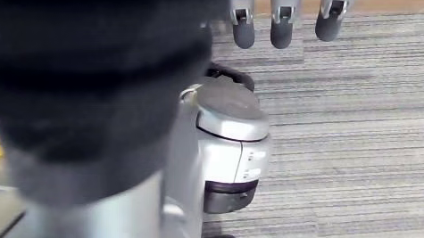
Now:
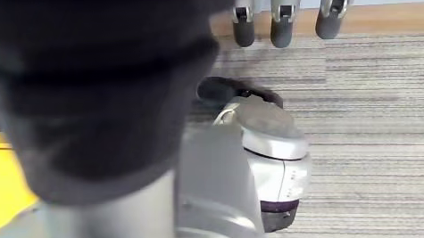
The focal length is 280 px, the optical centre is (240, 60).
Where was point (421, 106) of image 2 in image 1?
[393, 83]
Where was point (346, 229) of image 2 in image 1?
[324, 202]
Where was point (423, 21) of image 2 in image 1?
[397, 1]
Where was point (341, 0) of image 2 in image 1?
on the gripper
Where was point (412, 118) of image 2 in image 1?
[385, 94]
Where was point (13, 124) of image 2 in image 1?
on the gripper
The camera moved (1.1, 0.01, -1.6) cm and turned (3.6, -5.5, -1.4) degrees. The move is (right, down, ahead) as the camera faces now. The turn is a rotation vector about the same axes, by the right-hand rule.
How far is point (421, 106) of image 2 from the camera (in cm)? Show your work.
Match in image 1: (393, 83)
Lens distortion: small
Corrected for the turn = (393, 83) rotated by (-3.6, 5.5, 1.4) degrees = (430, 107)
Disparity in x = 430 − 421 = 9 px, too small to triangulate
Depth by eye ≈ 60.9 cm
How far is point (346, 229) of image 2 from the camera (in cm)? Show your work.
Match in image 1: (324, 202)
Lens distortion: small
Corrected for the turn = (324, 202) rotated by (-3.6, 5.5, 1.4) degrees = (354, 233)
Disparity in x = 354 − 346 = 8 px, too small to triangulate
Depth by eye ≈ 58.9 cm
